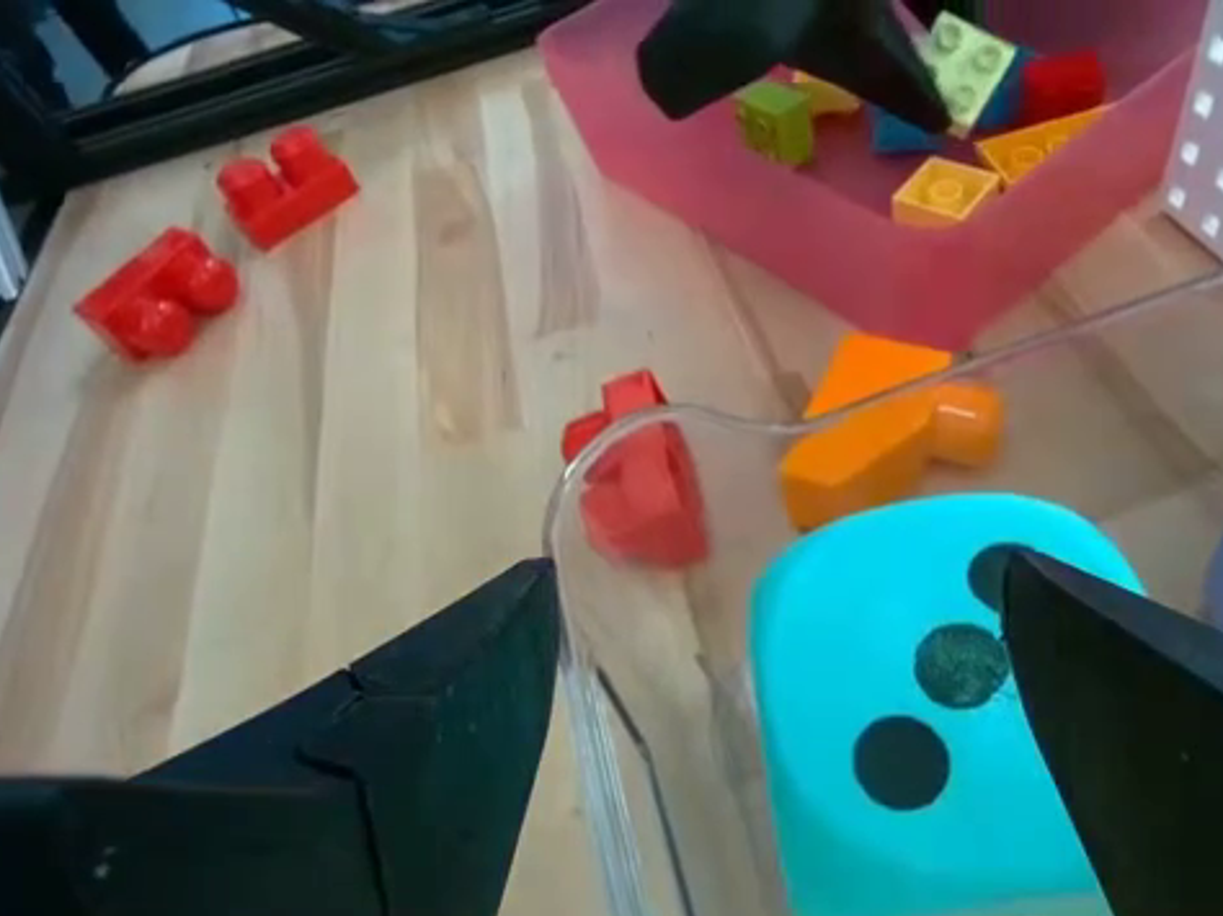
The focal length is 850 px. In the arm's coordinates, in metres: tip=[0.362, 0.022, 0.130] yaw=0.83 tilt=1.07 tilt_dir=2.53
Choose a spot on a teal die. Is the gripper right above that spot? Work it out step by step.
Teal die: at (917, 808)
Going straight down, the gripper lands at: (855, 765)
Error right in the image ≈ 0.010 m
Error up in the image ≈ -0.008 m
Image right, in the arm's axes = (cos(yaw), sin(yaw)) = (cos(0.83), sin(0.83)) = (0.675, 0.738)
Image up, in the arm's axes = (-sin(yaw), cos(yaw)) = (-0.738, 0.675)
Move = error right · image right + error up · image up = 0.010 · (0.675, 0.738) + (-0.008) · (-0.738, 0.675) = (0.013, 0.002) m
Target = tip + move = (0.362, 0.022) + (0.013, 0.002) = (0.375, 0.024) m
Distance to move = √(0.013² + 0.002²) = 0.013 m
Lined up (within 0.02 m)? 0.013 < 0.02, so yes
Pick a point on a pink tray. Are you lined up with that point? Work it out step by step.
Pink tray: at (917, 285)
Going straight down, the gripper lands at: (855, 765)
Error right in the image ≈ 0.033 m
Error up in the image ≈ 0.177 m
Image right, in the arm's axes = (cos(yaw), sin(yaw)) = (cos(0.83), sin(0.83)) = (0.675, 0.738)
Image up, in the arm's axes = (-sin(yaw), cos(yaw)) = (-0.738, 0.675)
Move = error right · image right + error up · image up = 0.033 · (0.675, 0.738) + 0.177 · (-0.738, 0.675) = (-0.108, 0.144) m
Target = tip + move = (0.362, 0.022) + (-0.108, 0.144) = (0.254, 0.166) m
Distance to move = √((-0.108)² + 0.144²) = 0.180 m
Lined up (within 0.02 m)? 0.180 ≥ 0.02, so no
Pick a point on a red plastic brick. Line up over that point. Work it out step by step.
Red plastic brick: at (279, 202)
Going straight down, the gripper lands at: (855, 765)
Error right in the image ≈ -0.278 m
Error up in the image ≈ 0.335 m
Image right, in the arm's axes = (cos(yaw), sin(yaw)) = (cos(0.83), sin(0.83)) = (0.675, 0.738)
Image up, in the arm's axes = (-sin(yaw), cos(yaw)) = (-0.738, 0.675)
Move = error right · image right + error up · image up = -0.278 · (0.675, 0.738) + 0.335 · (-0.738, 0.675) = (-0.435, 0.021) m
Target = tip + move = (0.362, 0.022) + (-0.435, 0.021) = (-0.073, 0.043) m
Distance to move = √((-0.435)² + 0.021²) = 0.436 m
Already lined up (within 0.02 m)? 0.436 ≥ 0.02, so no
